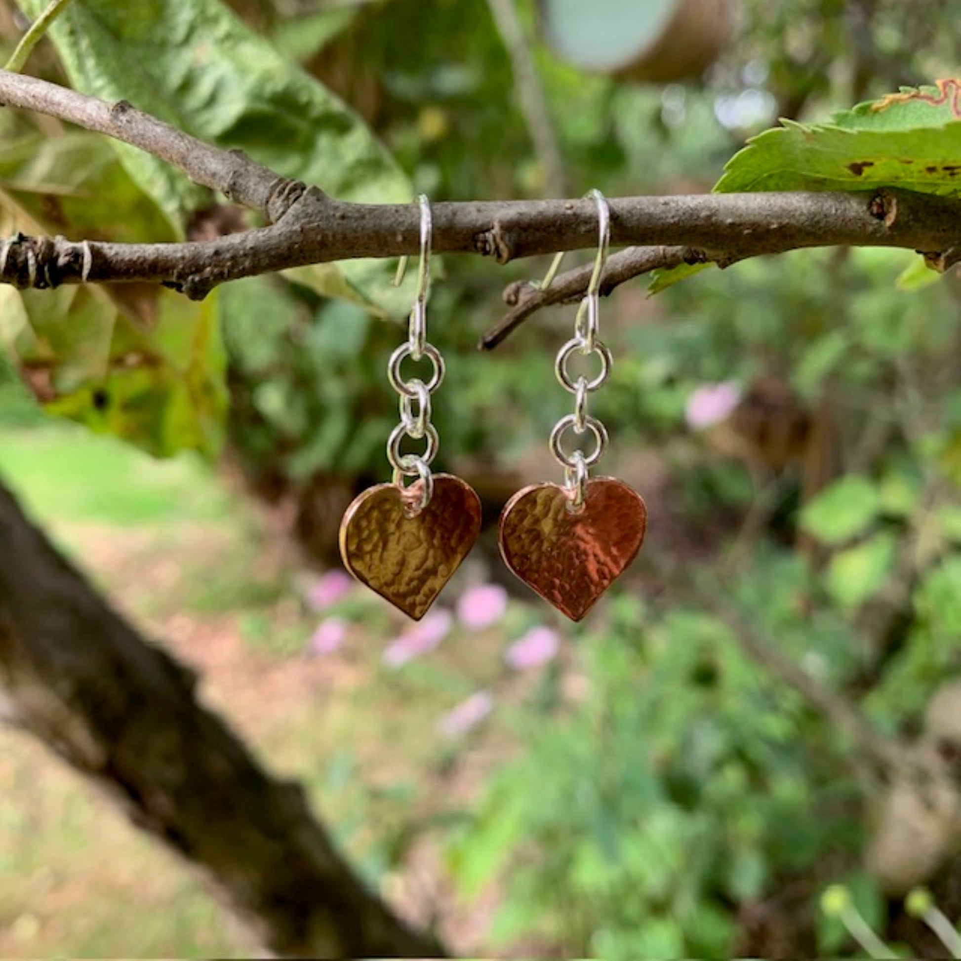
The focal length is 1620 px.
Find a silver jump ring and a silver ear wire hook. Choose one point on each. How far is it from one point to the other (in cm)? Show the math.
Silver jump ring: at (422, 413), depth ≈ 16.9 cm
Silver ear wire hook: at (422, 282), depth ≈ 15.9 cm
Offset in the image plane ≈ 1.2 cm
Depth offset = 16.9 - 15.9 = 1.0 cm
Distance = sqrt(offset in the image plane^2 + depth offset^2) = sqrt(1.2^2 + 1.0^2) = 1.6 cm
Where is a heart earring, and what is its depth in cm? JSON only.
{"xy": [580, 507], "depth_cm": 17.7}
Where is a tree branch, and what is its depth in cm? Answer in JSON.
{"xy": [578, 285], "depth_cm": 16.7}
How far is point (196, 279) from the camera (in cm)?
14.6
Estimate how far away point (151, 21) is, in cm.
18.9
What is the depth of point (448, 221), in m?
0.151
